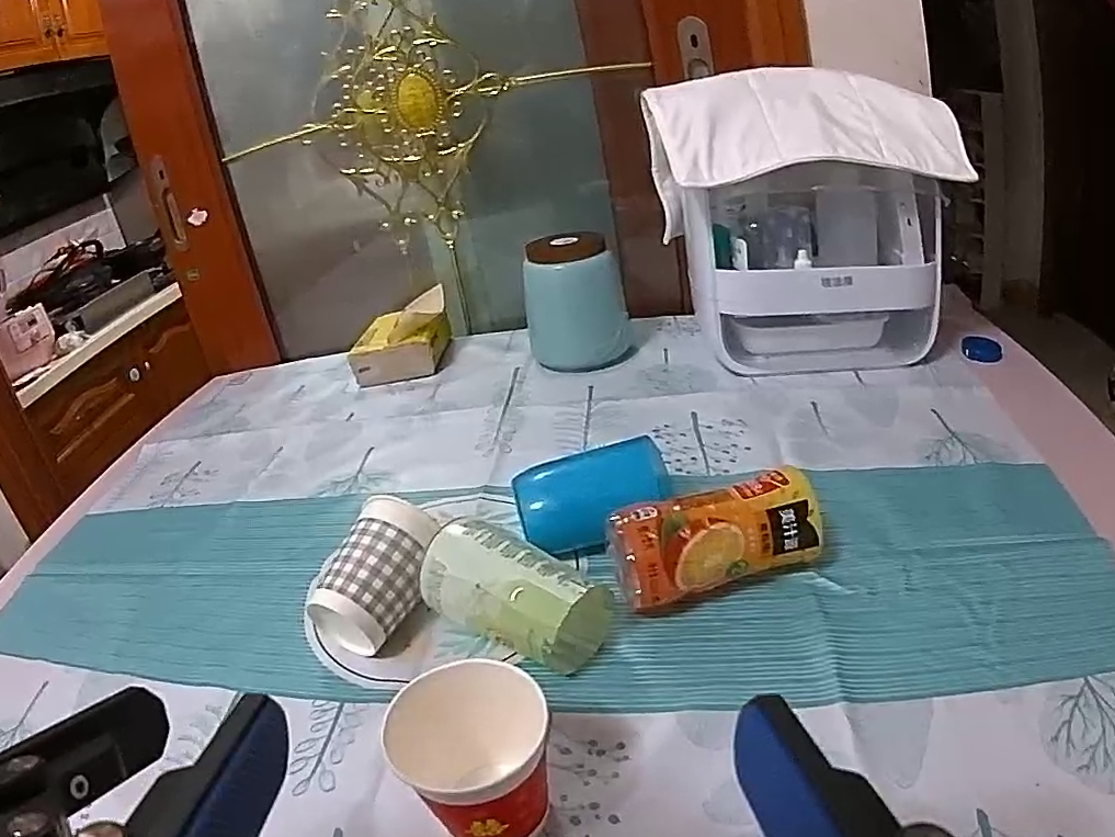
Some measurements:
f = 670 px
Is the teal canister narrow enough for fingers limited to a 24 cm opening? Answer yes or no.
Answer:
yes
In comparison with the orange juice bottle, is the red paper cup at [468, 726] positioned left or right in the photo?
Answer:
left
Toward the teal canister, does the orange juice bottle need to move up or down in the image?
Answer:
up
